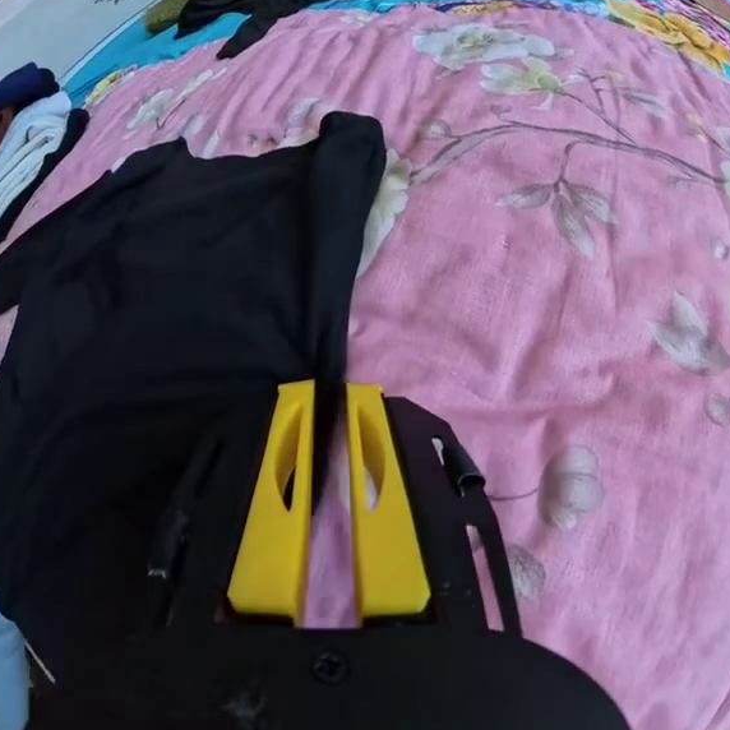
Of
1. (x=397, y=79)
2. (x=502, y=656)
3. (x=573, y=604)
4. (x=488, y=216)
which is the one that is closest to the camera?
(x=502, y=656)

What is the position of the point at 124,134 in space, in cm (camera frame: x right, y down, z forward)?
(-33.5, -33.9, 38.0)

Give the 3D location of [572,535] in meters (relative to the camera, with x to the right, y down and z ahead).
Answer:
(0.092, 0.072, 0.130)

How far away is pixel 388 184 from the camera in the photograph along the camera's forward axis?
0.745 feet

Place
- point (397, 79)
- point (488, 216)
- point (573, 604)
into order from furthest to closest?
point (397, 79)
point (488, 216)
point (573, 604)

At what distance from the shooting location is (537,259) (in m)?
0.18

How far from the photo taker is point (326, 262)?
194 millimetres

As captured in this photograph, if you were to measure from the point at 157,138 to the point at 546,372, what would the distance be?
0.48 metres

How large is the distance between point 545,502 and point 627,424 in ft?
0.19

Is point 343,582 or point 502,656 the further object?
point 343,582

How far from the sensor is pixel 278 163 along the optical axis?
0.843 feet

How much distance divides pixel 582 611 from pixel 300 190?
29.5cm

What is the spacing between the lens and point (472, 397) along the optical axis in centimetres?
16.6

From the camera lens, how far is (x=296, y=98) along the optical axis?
0.28m

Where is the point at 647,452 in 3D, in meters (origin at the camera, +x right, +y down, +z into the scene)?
(0.138, 0.039, 0.139)

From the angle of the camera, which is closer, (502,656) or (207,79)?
(502,656)

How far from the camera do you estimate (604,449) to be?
14.4 centimetres

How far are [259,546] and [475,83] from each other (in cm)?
33.2

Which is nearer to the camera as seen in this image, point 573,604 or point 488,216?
point 573,604

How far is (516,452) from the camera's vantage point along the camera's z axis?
6.01 inches

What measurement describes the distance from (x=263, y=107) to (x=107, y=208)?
190 millimetres

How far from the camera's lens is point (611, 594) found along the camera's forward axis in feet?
0.39

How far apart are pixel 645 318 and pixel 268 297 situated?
21.6cm
